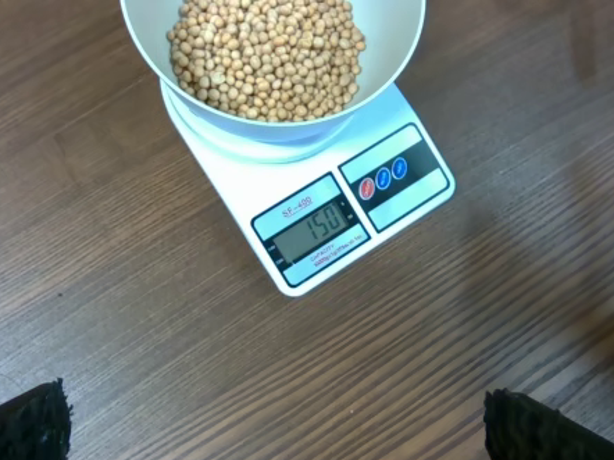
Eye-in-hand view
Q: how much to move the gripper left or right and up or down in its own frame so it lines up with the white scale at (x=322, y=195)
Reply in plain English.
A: The gripper should go 24 millimeters right and 31 millimeters down.
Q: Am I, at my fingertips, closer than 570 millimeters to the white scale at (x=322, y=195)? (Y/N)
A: Y
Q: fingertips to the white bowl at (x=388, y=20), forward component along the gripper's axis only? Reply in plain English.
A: It's 244 millimeters.
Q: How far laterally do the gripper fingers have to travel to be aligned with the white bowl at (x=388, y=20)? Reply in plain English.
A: 62 millimeters right or so.
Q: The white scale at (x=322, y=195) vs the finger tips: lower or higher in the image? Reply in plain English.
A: In the image, the white scale at (x=322, y=195) appears higher than the finger tips.
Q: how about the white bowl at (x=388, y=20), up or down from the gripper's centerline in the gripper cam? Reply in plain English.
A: Up from the camera's view.
